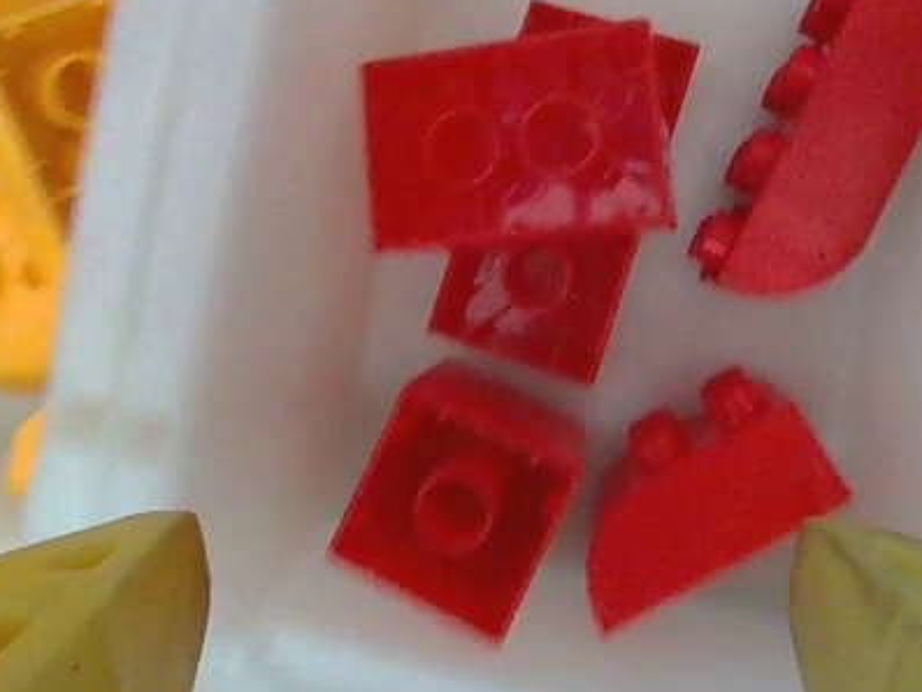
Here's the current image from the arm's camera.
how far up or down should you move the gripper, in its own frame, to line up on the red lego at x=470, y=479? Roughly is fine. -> It's 3cm down.
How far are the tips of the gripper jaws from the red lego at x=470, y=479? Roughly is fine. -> Estimated at 5cm.
